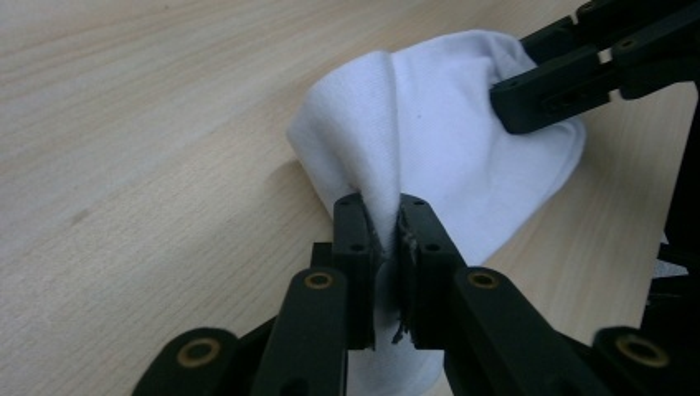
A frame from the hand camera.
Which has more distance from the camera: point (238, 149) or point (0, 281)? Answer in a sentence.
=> Point (238, 149) lies farther out.
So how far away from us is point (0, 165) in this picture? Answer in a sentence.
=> That's 9.3 cm.
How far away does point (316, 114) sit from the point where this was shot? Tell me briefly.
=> 9.1 cm, roughly.
